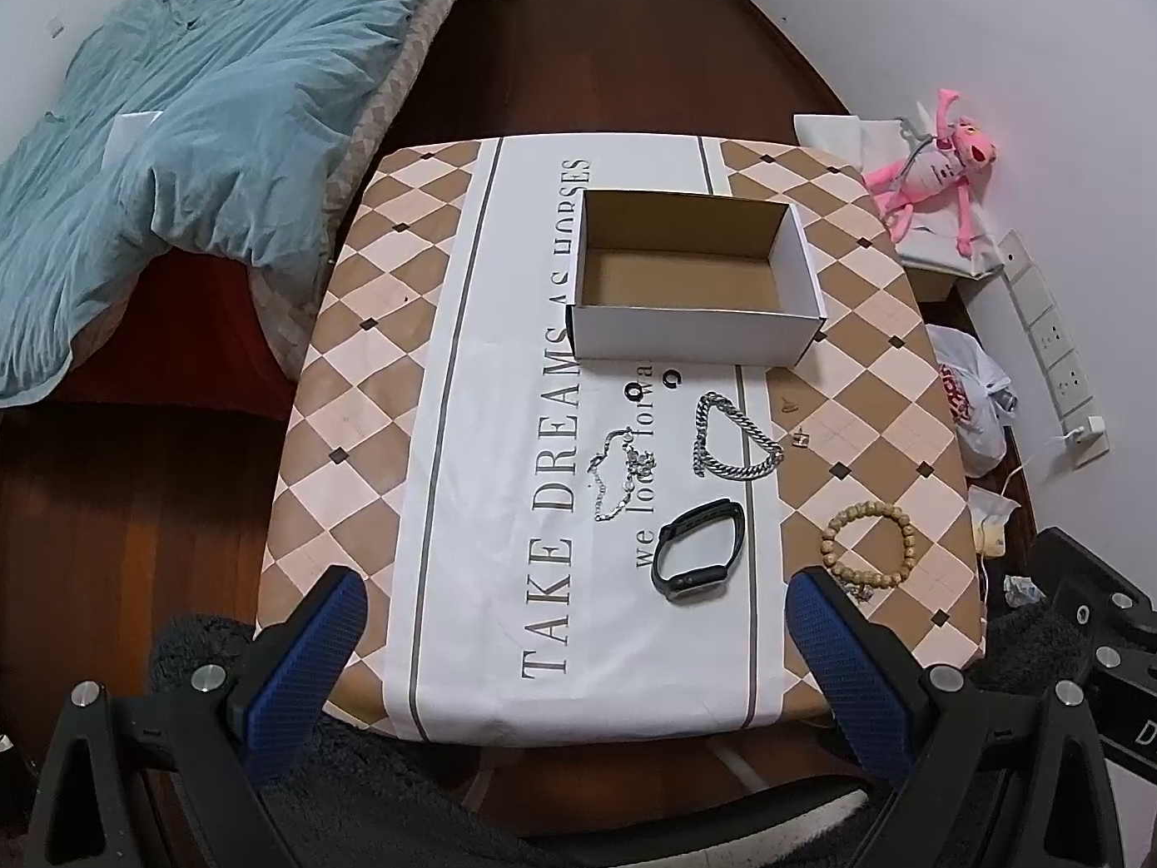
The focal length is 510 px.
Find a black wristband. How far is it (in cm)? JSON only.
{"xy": [705, 577], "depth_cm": 30.9}
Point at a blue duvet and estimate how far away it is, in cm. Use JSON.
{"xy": [261, 52], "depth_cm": 42.9}
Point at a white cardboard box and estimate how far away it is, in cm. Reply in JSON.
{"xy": [682, 277], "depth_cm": 42.3}
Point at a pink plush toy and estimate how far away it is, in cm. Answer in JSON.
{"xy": [945, 161], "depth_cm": 68.7}
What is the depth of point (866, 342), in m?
0.39
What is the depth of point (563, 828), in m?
0.60
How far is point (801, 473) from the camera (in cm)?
35.0
